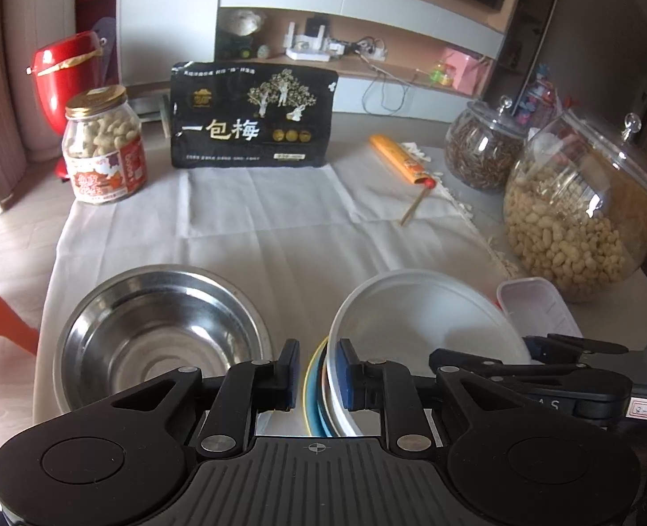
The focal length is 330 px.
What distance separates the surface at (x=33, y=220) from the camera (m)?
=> roughly 0.831 m
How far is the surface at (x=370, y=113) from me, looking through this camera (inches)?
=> roughly 70.4 in
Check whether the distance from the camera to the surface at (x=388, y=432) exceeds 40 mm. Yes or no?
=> yes
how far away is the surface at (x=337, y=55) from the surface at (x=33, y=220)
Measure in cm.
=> roughly 176.7 cm
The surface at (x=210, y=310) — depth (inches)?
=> roughly 10.6 in
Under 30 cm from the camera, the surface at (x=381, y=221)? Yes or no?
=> no
